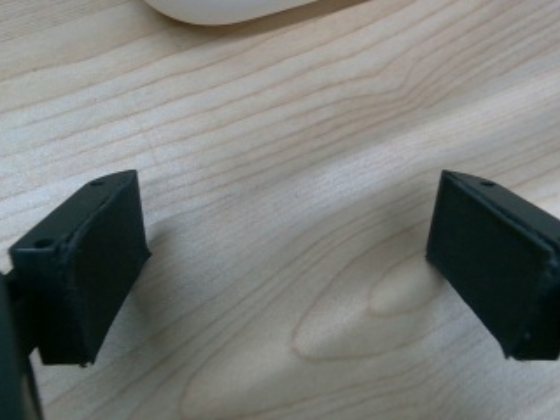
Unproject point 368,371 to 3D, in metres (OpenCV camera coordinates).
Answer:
(0.021, 0.039, 0.092)

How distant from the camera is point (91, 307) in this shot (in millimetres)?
67

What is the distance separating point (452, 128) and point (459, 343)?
0.065m

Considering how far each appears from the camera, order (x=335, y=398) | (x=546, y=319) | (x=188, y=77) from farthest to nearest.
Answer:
(x=188, y=77)
(x=335, y=398)
(x=546, y=319)

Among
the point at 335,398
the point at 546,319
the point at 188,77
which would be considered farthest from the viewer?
the point at 188,77

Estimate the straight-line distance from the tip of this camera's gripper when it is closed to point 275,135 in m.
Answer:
0.030

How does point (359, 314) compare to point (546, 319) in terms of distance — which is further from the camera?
point (359, 314)

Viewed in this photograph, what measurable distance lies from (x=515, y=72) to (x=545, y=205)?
0.162 ft

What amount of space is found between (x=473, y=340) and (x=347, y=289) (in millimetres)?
33

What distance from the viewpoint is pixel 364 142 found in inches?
4.59

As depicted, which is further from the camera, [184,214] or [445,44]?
[445,44]

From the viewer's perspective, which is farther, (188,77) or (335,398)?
(188,77)

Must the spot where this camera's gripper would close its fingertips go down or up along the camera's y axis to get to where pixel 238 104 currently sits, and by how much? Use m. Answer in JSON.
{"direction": "up", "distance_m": 0.040}

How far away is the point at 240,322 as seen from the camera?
9.4cm

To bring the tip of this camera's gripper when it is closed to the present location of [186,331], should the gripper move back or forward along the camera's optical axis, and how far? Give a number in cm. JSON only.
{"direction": "back", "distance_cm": 2.0}

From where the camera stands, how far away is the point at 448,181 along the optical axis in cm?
8.8

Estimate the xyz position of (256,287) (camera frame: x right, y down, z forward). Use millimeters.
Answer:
(-6, 20, 98)

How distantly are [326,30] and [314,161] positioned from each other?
0.176ft

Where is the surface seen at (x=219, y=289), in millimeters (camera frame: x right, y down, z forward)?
(-16, 20, 97)

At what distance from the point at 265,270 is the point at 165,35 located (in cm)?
8.9

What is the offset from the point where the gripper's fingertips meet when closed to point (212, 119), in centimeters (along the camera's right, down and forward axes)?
(-2.7, -3.4, 0.4)

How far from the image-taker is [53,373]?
87 millimetres

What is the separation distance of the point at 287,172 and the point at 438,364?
2.49 inches

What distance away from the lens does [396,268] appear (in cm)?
10.2

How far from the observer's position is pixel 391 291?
0.100 metres

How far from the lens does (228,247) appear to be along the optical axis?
10.1cm

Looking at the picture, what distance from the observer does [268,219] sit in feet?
0.345
